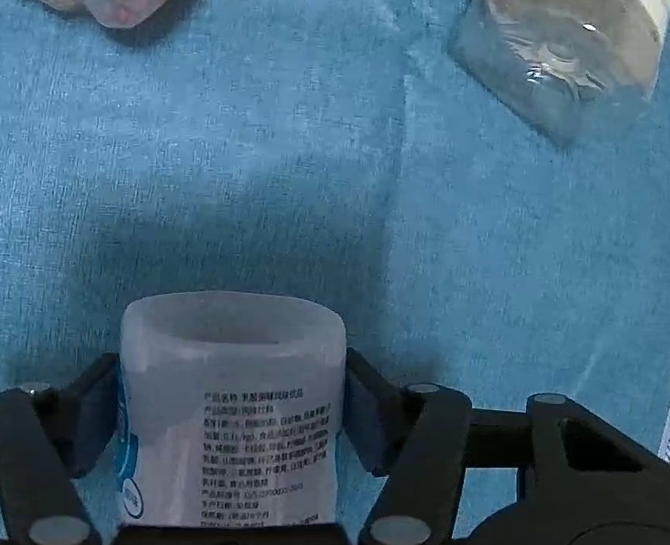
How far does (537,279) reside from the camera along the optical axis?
210 millimetres

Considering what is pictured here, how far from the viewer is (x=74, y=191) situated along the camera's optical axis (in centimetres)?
16.0

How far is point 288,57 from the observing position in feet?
0.57

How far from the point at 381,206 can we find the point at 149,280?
0.08 metres

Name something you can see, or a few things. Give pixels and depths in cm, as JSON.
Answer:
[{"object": "blue cloth", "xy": [165, 130], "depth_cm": 16.6}, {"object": "white translucent cup", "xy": [235, 417], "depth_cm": 11.3}]

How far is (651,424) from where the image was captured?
0.24 m

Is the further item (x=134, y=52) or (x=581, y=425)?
(x=134, y=52)

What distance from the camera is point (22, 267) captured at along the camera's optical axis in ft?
0.52

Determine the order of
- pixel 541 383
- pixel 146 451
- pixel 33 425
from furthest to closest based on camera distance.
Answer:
pixel 541 383
pixel 146 451
pixel 33 425

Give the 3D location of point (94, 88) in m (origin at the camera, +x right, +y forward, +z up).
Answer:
(-0.072, 0.158, 0.056)

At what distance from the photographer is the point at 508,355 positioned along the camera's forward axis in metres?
0.21

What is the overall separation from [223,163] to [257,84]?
0.03m

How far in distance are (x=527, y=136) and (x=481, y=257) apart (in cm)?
4.8

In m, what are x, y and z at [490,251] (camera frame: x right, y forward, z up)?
(0.056, 0.203, 0.007)

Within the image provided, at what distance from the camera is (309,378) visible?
0.12m

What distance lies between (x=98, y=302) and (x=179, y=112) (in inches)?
2.50

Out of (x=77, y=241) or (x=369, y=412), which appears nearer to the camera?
(x=369, y=412)

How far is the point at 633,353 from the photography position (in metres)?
0.23
